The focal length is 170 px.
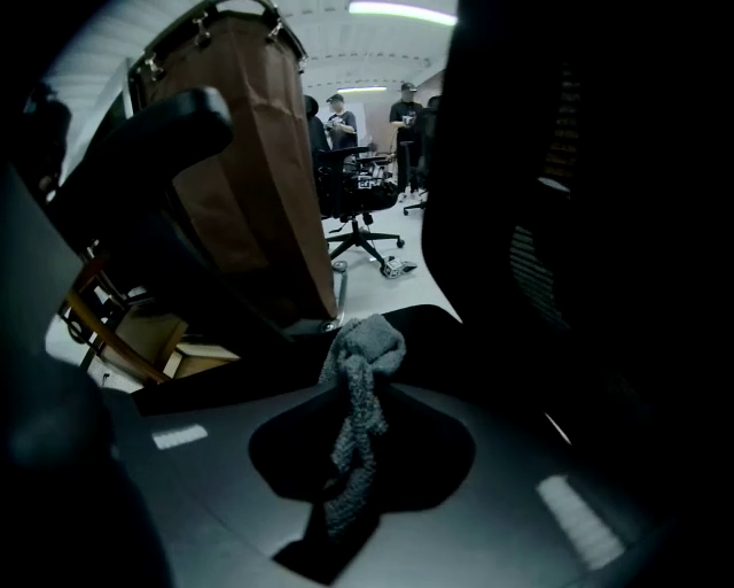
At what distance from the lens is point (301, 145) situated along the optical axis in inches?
14.03

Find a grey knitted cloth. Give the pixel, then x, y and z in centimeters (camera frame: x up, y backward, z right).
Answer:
(359, 395), at (-5.8, -9.0, -0.5)

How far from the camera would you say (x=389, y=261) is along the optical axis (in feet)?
3.462

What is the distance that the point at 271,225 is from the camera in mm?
354

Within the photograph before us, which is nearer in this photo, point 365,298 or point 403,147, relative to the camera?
point 365,298

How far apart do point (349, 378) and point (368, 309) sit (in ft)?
2.731

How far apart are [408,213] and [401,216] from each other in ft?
0.438

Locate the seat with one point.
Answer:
[437, 334]

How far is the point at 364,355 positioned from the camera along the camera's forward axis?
102 mm

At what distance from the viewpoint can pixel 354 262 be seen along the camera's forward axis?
1.233 m

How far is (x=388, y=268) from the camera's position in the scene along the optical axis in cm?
103.5

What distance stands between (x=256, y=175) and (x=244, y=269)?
9.76 inches

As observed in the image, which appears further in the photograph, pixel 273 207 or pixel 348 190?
pixel 348 190

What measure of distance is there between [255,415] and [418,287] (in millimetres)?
1010

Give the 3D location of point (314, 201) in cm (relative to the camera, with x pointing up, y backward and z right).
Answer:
(29.1, -49.3, -17.0)

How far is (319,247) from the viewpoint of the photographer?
1.744 feet

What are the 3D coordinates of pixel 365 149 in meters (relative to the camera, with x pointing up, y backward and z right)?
(0.587, -0.585, -0.015)

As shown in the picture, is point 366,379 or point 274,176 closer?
point 366,379

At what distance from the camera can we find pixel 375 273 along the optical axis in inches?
44.14
